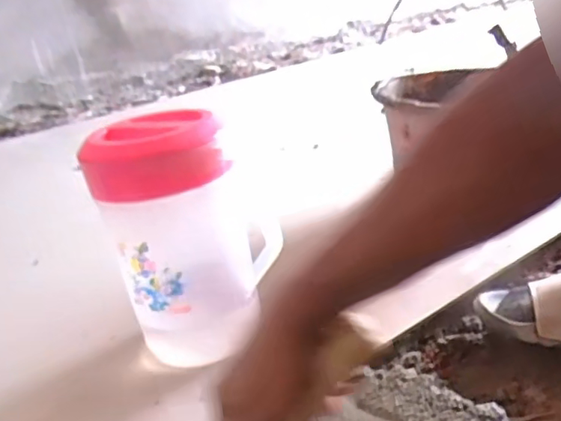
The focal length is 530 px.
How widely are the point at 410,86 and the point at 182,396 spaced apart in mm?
663

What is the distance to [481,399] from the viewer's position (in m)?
0.55

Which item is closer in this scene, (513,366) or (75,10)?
(513,366)

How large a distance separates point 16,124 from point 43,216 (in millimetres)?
865

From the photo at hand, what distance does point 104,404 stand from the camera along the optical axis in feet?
1.91

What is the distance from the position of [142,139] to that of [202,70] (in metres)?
2.37

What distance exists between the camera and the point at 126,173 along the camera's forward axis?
1.653 feet

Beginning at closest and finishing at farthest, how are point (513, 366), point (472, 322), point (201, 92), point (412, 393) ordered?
point (412, 393)
point (513, 366)
point (472, 322)
point (201, 92)

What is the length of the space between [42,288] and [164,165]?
562 millimetres

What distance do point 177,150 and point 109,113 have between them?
6.423 feet

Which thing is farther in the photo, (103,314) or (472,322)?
(103,314)

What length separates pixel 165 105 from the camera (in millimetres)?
2344

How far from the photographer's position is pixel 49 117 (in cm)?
236.7

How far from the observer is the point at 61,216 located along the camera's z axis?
167.9 cm

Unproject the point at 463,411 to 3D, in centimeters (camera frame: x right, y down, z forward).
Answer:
(16.8, 18.5, 47.9)

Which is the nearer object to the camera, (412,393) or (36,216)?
(412,393)

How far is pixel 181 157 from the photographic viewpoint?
510mm

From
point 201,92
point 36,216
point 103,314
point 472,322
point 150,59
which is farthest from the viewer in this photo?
point 150,59

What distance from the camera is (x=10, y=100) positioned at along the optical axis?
7.685ft

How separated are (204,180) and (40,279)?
1.854 feet

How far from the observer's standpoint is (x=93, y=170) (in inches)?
20.50

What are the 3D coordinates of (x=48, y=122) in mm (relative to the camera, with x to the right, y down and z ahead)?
(-978, -372, 2316)

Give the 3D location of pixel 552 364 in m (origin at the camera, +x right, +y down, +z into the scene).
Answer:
(0.299, 0.169, 0.567)
